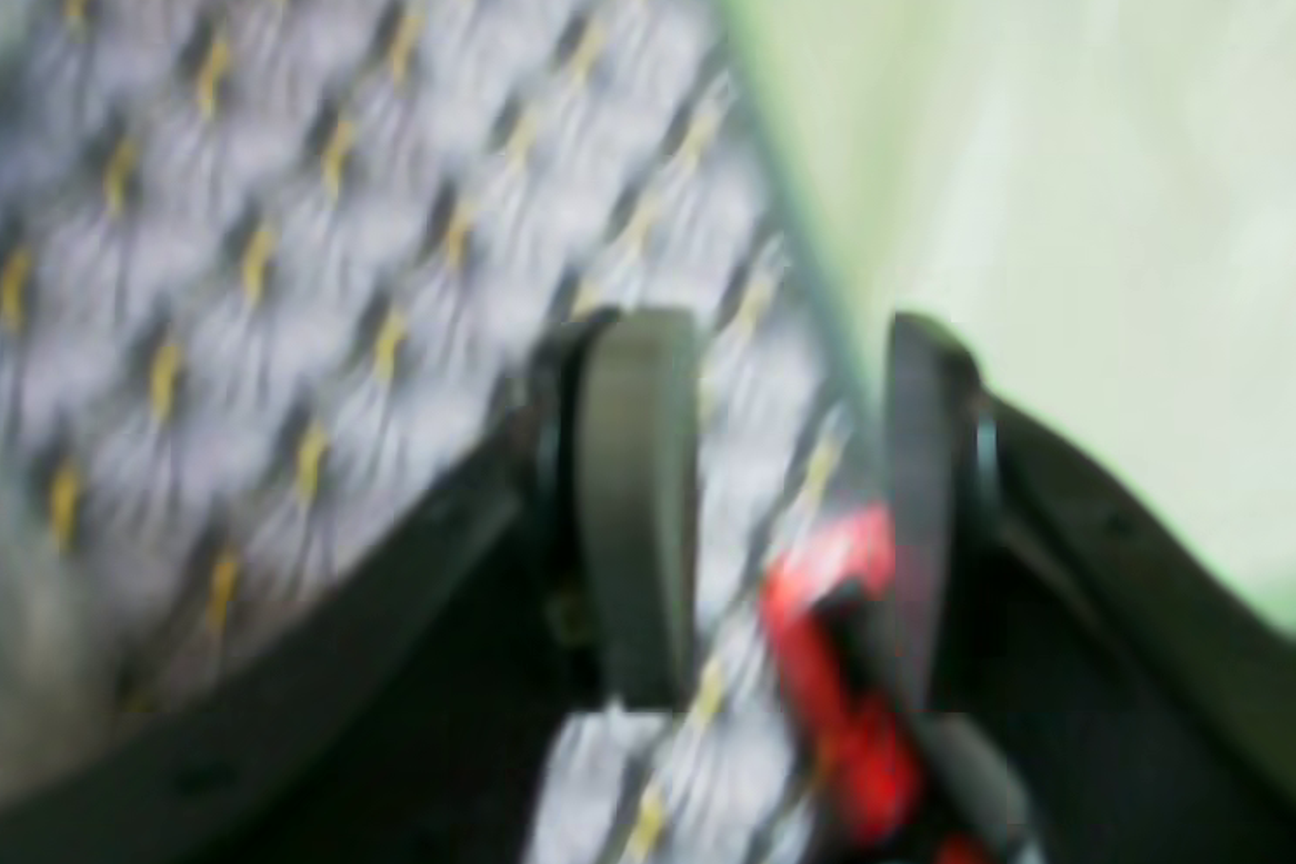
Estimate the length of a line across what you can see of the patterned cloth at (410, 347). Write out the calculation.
Actual size ≈ 15.5 cm
Endpoints: (33, 484), (780, 214)
Apparent size = √((780 − 33)² + (484 − 214)²) = 794 px
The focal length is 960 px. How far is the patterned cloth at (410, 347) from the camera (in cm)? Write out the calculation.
Depth = focal length × actual size ÷ apparent size = 960 × 15.5 ÷ 794 = 18.7 cm
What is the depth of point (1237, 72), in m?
0.294
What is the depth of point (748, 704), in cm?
19.7
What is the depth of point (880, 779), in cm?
19.2
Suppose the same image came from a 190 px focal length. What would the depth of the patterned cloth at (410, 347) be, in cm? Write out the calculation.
Depth = focal length × actual size ÷ apparent size = 190 × 15.5 ÷ 794 = 3.7 cm
